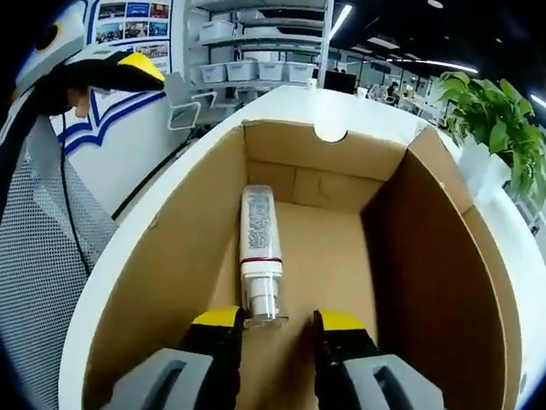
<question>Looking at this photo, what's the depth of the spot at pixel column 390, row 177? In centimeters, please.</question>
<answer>about 16.7 centimeters</answer>
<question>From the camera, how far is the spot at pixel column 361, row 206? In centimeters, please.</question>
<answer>about 19.8 centimeters</answer>
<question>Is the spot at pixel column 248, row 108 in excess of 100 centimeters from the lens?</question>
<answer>nope</answer>
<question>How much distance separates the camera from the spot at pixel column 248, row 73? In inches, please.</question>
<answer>about 67.7 inches</answer>
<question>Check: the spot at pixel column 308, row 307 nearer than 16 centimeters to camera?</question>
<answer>yep</answer>
